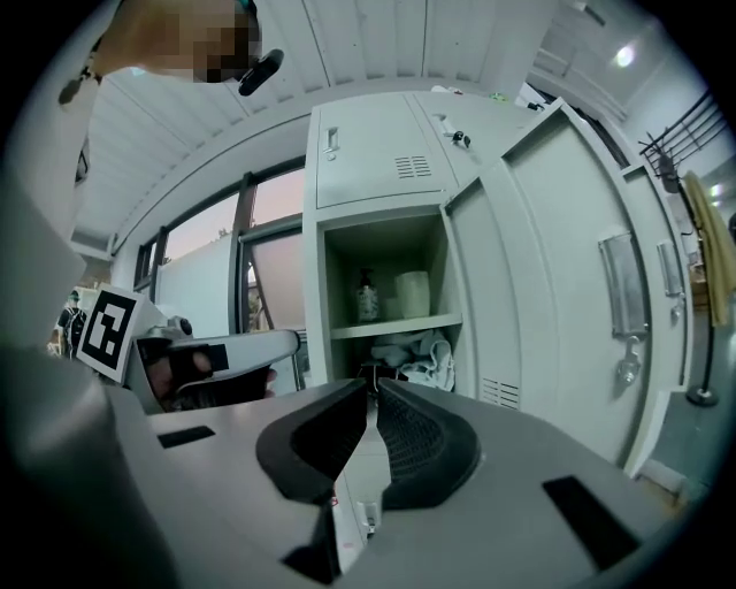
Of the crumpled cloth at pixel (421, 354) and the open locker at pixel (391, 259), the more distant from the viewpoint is the open locker.
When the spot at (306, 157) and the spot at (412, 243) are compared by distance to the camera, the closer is the spot at (306, 157).
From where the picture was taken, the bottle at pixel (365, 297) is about 52.5 cm away.
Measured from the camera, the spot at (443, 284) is 41.3 cm away.
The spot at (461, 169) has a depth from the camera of 29.4 cm.
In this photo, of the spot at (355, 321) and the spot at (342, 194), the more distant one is the spot at (355, 321).
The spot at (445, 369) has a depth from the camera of 38.1 cm.
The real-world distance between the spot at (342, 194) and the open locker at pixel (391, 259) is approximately 39.0 cm.
